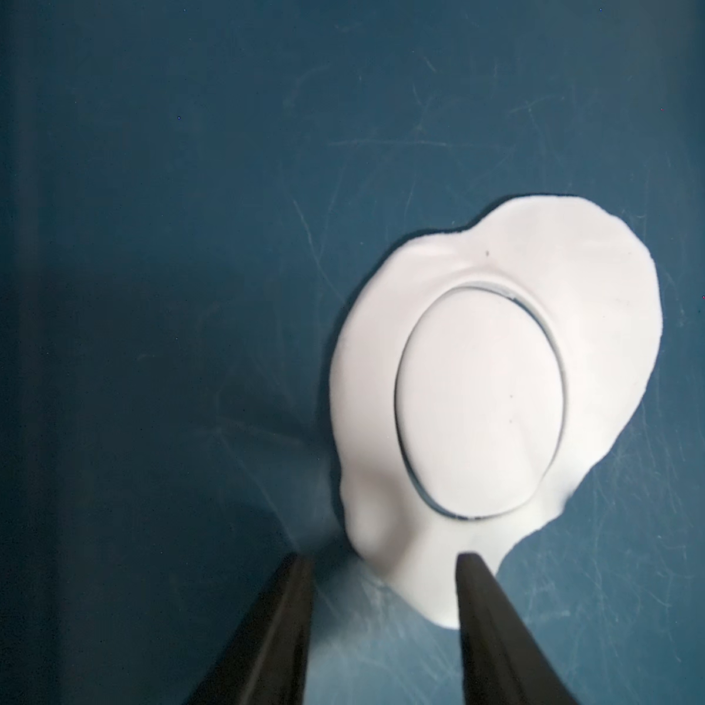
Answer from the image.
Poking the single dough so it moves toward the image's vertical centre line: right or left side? right
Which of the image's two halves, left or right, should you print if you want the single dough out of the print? left
